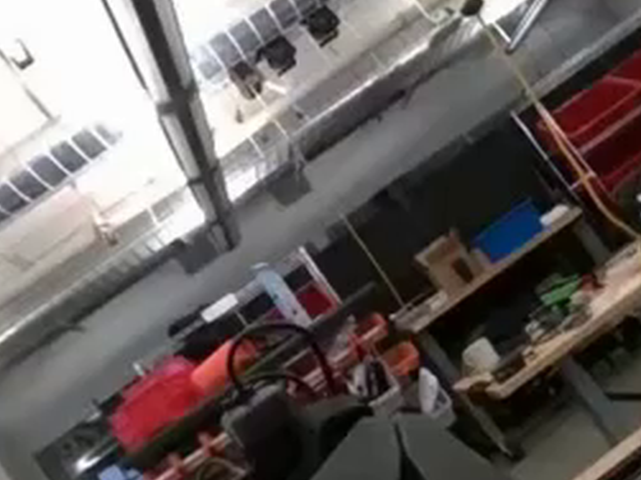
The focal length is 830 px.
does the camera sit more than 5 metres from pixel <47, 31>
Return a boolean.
False
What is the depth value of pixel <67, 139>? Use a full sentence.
From the look of it, pixel <67, 139> is 4.00 metres from the camera.
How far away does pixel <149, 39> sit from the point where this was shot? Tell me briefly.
Pixel <149, 39> appears at a camera distance of 3.10 metres.
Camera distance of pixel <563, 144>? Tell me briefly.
The distance between the lens and pixel <563, 144> is 5.30 metres.
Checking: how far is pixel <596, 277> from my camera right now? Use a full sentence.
In this image, the depth of pixel <596, 277> is roughly 2.81 metres.
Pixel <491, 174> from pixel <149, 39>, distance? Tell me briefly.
The 3D distance between pixel <491, 174> and pixel <149, 39> comes to 2.97 metres.
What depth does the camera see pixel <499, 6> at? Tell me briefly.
The distance between the lens and pixel <499, 6> is 5.35 metres.
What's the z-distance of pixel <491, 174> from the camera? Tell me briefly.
The picture puts pixel <491, 174> at a depth of 5.47 metres.
